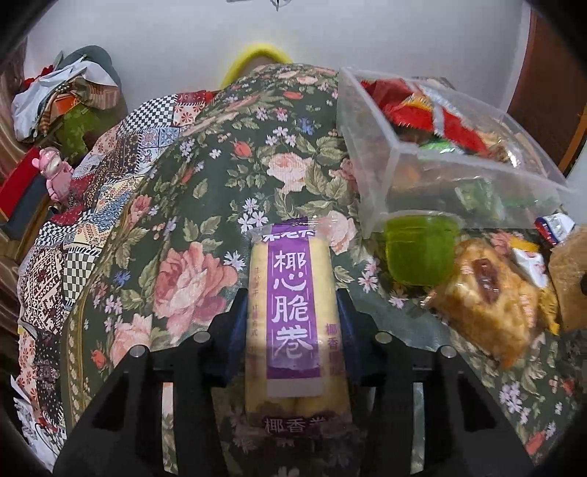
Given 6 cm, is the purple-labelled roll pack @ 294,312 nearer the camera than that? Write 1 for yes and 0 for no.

0

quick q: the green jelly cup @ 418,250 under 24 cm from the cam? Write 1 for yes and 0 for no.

1

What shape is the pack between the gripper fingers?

It is a long rectangle with a flat, crimped end.

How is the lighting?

Soft and fairly dim indoors

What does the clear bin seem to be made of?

It seems to be made of transparent plastic.

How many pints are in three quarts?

There are six pints in three quarts.

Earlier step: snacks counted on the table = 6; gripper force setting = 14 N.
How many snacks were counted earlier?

Six snacks were counted on the table.

